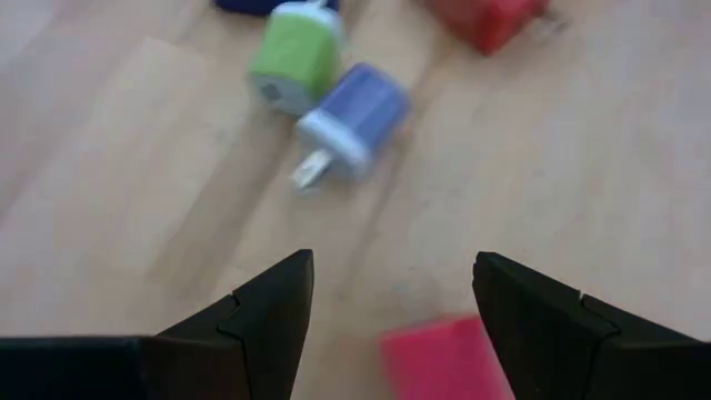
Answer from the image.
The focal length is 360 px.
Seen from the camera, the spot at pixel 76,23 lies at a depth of 6.8 in.
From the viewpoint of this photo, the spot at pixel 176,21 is 6.9 in away.
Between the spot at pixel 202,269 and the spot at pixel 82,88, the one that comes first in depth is the spot at pixel 202,269.
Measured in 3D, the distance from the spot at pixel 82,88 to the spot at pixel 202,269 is 4.2 in.
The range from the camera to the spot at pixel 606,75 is 6.4 in.
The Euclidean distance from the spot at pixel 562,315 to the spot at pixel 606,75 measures 5.8 in.
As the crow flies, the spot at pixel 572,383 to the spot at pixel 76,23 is 9.5 in.
